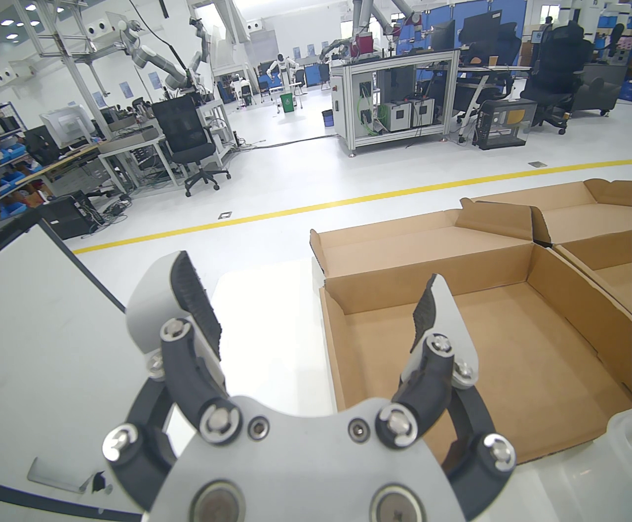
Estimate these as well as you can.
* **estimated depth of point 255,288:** 0.45m
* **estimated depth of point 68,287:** 0.42m
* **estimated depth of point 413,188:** 2.11m
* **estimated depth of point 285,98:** 5.28m
